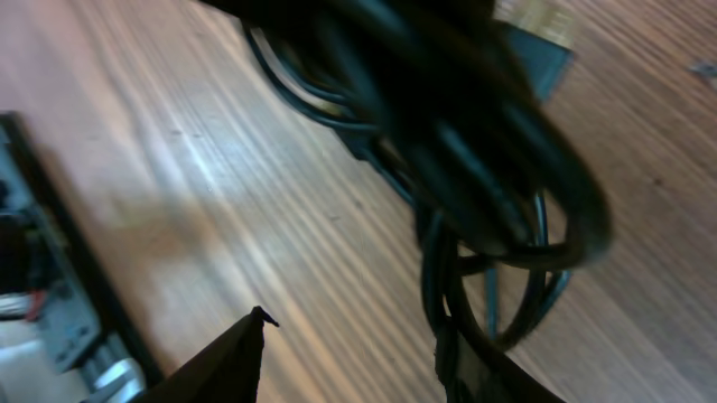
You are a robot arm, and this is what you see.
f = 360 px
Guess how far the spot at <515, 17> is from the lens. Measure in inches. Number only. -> 7.2
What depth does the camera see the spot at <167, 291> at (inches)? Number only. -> 10.7
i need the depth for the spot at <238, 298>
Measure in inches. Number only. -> 9.8
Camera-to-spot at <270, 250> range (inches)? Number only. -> 9.4
